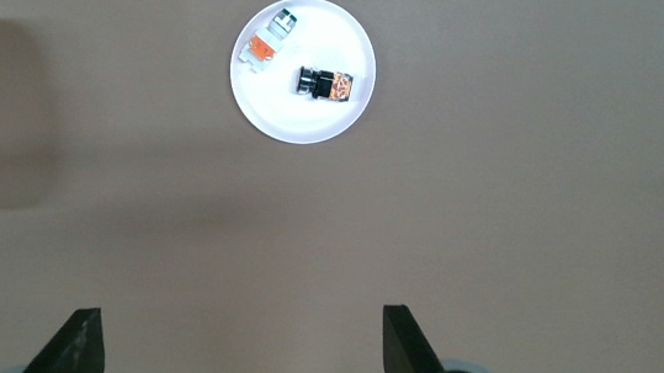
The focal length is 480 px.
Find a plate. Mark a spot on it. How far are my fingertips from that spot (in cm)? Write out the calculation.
Where the fingertips would meet: at (242, 315), depth: about 16.4 cm
Plate: at (327, 41), depth: about 61.3 cm
Forward = object depth - fingertip depth = 61.3 - 16.4 = 44.9 cm
Right of the fingertips: about 7.9 cm
Down from the fingertips: about -19.0 cm
Straight-line distance = sqrt(forward^2 + right^2 + down^2) = sqrt(44.9^2 + 7.9^2 + (-19.0)^2) = 49.4 cm
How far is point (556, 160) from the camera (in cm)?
63.1
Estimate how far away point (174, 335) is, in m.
0.681
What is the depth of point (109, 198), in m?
0.655
